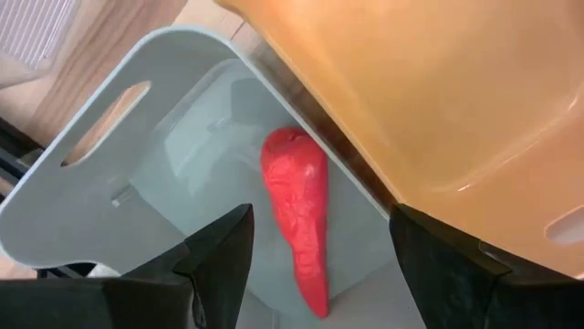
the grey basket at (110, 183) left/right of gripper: left
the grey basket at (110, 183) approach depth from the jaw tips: 6.8 cm
